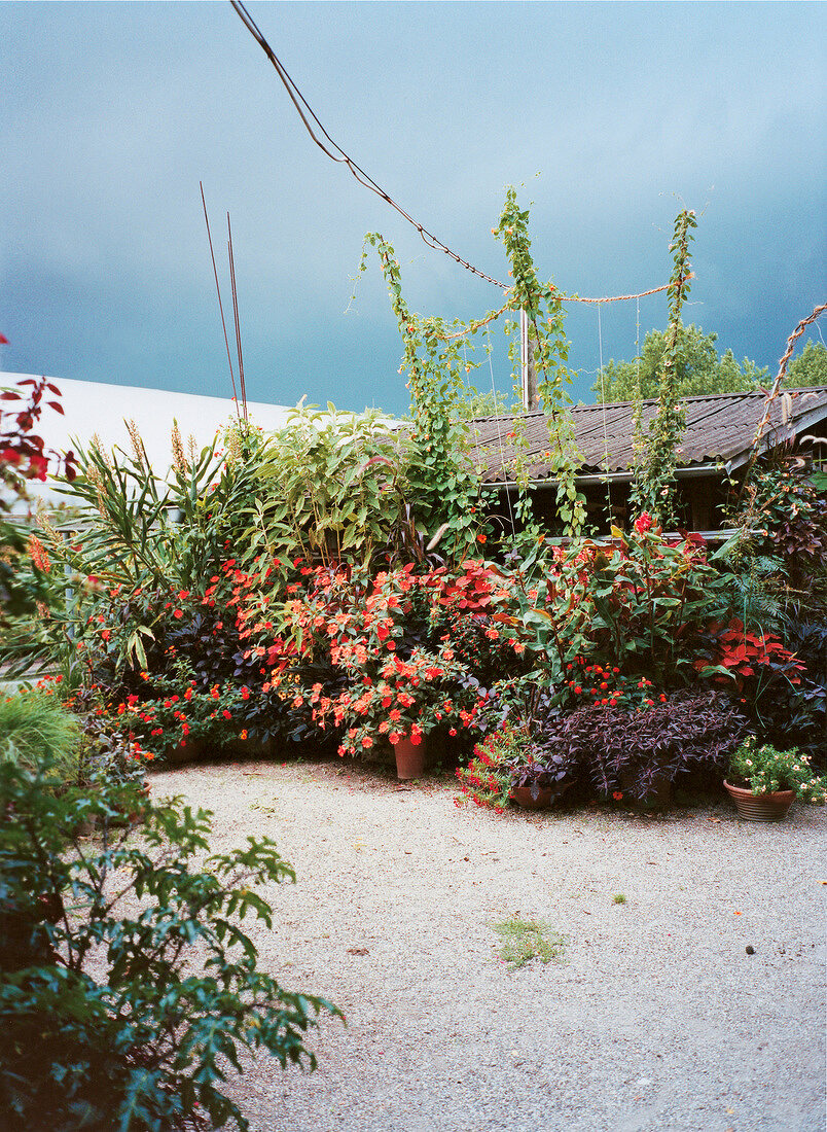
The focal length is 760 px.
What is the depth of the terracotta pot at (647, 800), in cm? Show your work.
Opposite edges: (622, 794), (671, 794)
Physical size: about 21.7 cm
Size in pixels = 671 - 622 = 49 px
Distance = focal length * physical size / size in pixels = 760 * 21.7 / 49 = 336.6 cm
